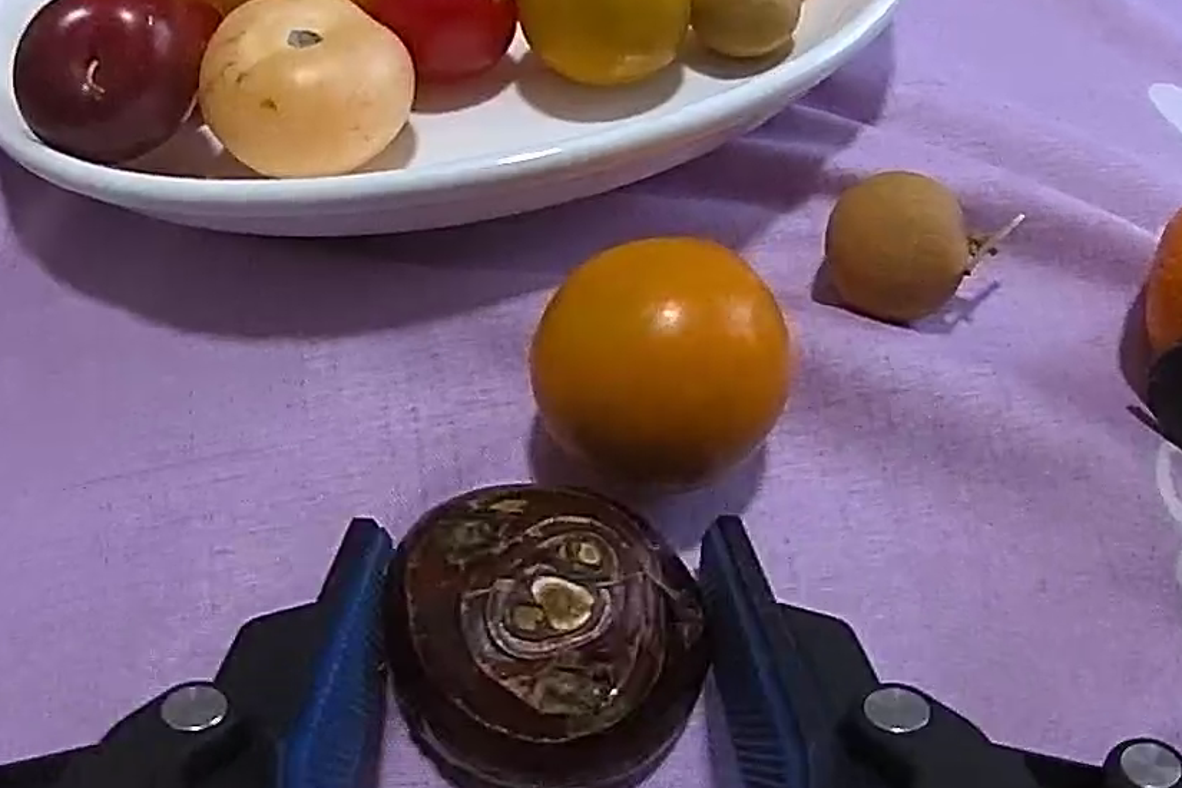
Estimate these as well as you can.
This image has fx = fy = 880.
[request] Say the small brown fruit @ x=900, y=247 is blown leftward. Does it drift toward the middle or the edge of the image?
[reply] The middle
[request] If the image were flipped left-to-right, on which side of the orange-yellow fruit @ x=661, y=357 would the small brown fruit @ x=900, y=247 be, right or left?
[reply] Left
